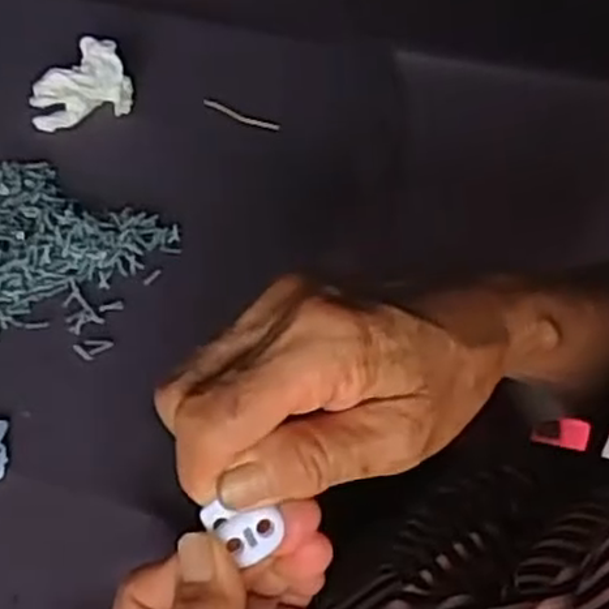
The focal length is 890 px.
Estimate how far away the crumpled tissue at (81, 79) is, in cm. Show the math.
Edge pixels: (28, 103), (130, 78)
Real span ≈ 6.5 cm
Span in the image = √((130 - 28)² + (103 - 78)²) = 105 px
Distance = focal length × real span / span in the image = 890 × 6.5 / 105 = 55.1 cm
